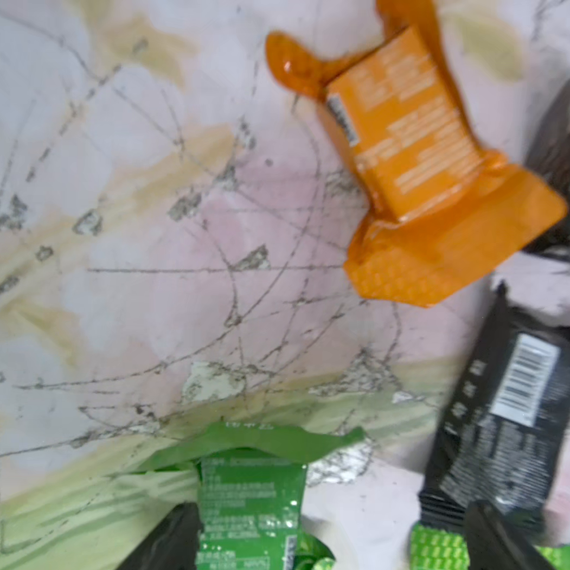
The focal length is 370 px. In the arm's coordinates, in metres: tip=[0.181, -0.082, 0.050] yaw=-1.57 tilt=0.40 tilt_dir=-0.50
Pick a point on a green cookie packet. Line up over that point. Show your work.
Green cookie packet: at (262, 563)
Going straight down, the gripper lands at: (313, 454)
Gap right in the picture ≈ -0.019 m
Gap up in the picture ≈ -0.023 m
Picture right, in the arm's axes = (cos(yaw), sin(yaw)) = (cos(-1.57), sin(-1.57)) = (0.001, -1.000)
Picture up, in the arm's axes = (-sin(yaw), cos(yaw)) = (1.000, 0.001)
Move = gap right · picture right + gap up · picture up = -0.019 · (0.001, -1.000) + (-0.023) · (1.000, 0.001) = (-0.023, 0.019) m
Goal = tip + move = (0.181, -0.082) + (-0.023, 0.019) = (0.158, -0.063) m
Distance to move = √((-0.023)² + 0.019²) = 0.030 m
Lined up before the move (within 0.02 m)? 0.030 ≥ 0.02, so no
